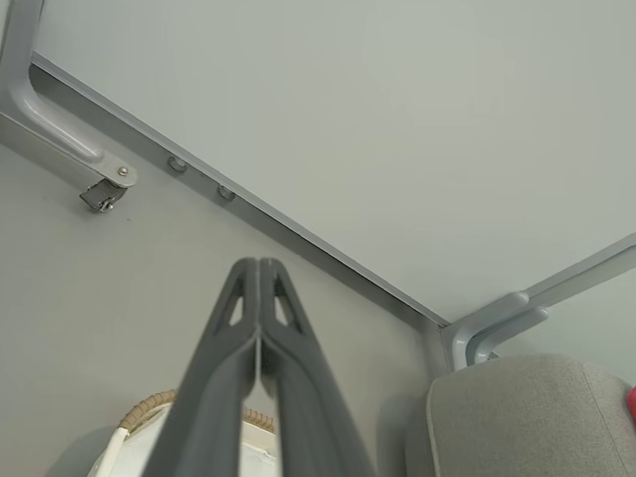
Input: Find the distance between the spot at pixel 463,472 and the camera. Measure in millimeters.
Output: ~573 mm
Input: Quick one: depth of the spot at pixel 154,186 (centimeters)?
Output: ~70.0 cm
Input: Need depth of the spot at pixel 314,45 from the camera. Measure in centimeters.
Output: ~56.8 cm
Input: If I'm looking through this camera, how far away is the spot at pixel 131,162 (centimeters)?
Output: ~69.2 cm
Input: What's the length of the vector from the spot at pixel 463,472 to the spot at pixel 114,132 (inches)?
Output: ~29.6 in
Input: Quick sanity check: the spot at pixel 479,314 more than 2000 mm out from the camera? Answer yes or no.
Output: no
